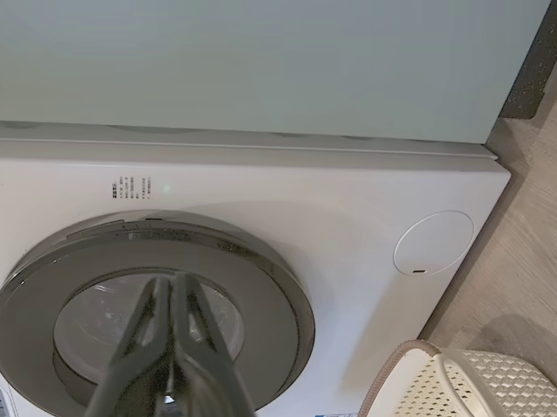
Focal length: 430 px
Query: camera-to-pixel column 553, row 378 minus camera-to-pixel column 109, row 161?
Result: Looks like 12.7 cm.
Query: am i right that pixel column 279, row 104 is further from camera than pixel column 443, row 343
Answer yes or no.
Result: No.
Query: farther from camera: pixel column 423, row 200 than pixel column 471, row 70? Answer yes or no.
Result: Yes.
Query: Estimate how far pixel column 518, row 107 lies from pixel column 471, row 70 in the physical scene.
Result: Roughly 10.8 cm.
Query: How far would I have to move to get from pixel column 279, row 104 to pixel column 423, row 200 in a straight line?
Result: 24.3 cm or so.
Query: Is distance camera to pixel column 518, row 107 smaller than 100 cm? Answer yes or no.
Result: Yes.
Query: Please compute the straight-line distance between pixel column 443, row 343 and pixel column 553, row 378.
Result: That's roughly 18.1 cm.
